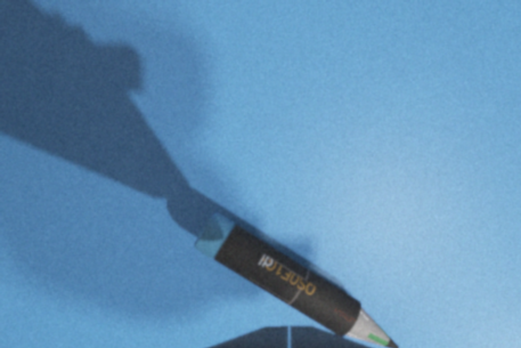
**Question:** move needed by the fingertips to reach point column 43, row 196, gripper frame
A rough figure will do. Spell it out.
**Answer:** Left: eleven centimetres; up: four centimetres; forward: five centimetres.

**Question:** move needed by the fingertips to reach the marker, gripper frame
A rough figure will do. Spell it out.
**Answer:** Left: zero centimetres; up: one centimetre; forward: three centimetres.

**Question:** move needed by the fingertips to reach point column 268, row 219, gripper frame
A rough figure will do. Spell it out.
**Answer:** Left: one centimetre; up: three centimetres; forward: five centimetres.

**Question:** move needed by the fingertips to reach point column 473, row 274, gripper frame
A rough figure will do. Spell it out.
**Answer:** Right: eight centimetres; up: one centimetre; forward: five centimetres.

